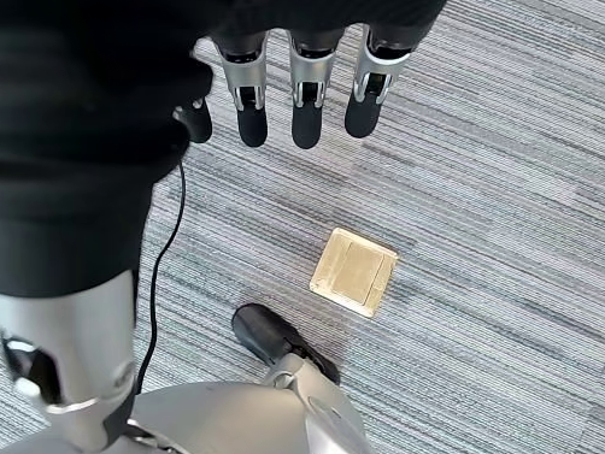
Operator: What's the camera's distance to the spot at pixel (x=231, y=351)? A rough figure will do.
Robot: Maybe 0.55 meters.
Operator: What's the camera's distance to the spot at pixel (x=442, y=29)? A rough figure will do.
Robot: Maybe 0.63 meters.
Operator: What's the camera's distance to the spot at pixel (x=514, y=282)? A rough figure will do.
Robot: Maybe 0.58 meters.
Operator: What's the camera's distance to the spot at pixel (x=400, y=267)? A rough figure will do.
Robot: Maybe 0.58 meters.
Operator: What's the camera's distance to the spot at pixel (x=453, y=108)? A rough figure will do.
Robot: Maybe 0.61 meters.
